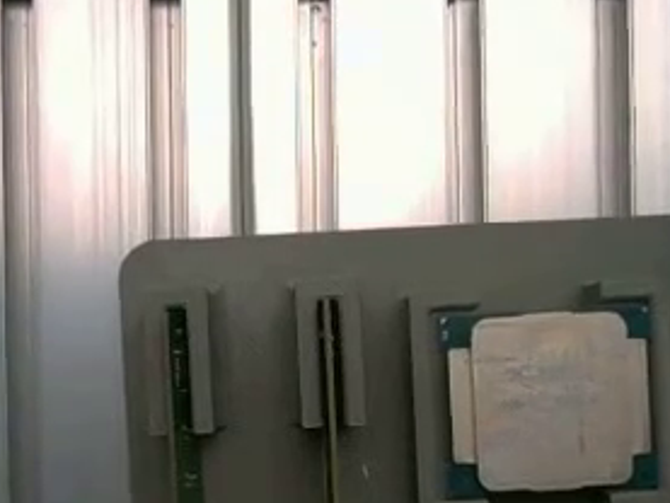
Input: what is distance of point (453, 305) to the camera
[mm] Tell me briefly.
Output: That's 240 mm.
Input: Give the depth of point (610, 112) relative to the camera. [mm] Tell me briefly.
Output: I'd say 271 mm.
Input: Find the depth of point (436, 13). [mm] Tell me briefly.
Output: About 271 mm from the camera.
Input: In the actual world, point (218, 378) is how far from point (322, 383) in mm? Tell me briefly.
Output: About 29 mm apart.
